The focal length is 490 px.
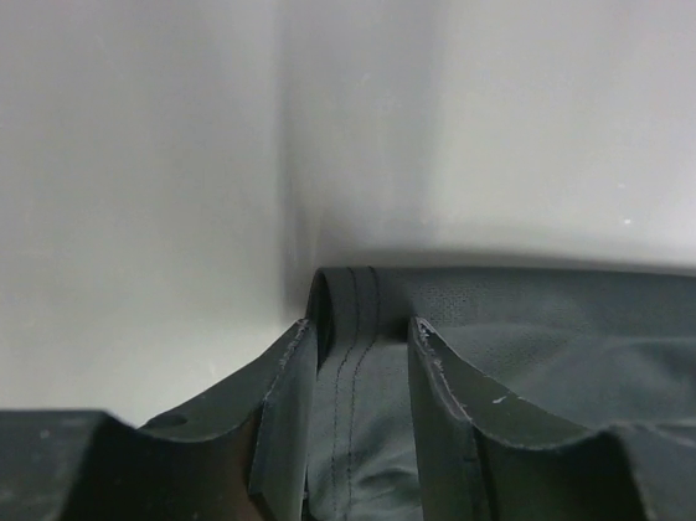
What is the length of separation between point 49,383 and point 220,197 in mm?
79

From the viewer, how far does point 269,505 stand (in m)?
0.086

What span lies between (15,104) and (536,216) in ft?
0.476

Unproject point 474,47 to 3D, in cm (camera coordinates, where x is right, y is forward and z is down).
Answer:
(3.3, 12.6, -5.6)

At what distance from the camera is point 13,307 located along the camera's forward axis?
13.2cm

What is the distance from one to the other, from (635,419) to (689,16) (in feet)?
0.499

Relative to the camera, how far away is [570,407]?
0.189 m

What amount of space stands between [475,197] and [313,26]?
0.223 feet

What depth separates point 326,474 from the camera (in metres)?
0.176

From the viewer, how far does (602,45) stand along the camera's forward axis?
0.439ft

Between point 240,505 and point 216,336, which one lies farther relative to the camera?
point 216,336

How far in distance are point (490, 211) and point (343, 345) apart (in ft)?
0.205

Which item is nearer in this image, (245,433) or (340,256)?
(245,433)

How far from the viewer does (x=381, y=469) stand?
17.9 centimetres

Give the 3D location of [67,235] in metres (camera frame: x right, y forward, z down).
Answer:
(-0.073, 0.126, -0.007)

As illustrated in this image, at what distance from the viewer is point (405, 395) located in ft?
0.557

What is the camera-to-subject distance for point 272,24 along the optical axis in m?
0.113

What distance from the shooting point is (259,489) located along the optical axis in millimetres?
78

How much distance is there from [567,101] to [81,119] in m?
0.129

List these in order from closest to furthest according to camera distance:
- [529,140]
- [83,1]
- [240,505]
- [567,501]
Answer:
1. [567,501]
2. [240,505]
3. [83,1]
4. [529,140]

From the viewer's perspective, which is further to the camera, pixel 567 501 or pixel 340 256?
pixel 340 256

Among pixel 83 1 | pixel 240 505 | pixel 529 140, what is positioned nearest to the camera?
pixel 240 505

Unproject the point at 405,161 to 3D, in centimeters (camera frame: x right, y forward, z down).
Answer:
(1.6, 13.7, -2.8)
